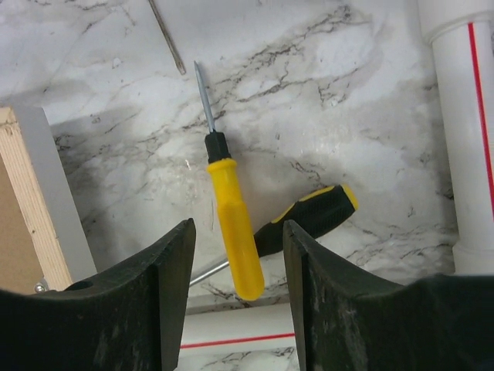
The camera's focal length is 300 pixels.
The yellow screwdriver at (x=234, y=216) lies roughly 0.9 inches from the fingertips.
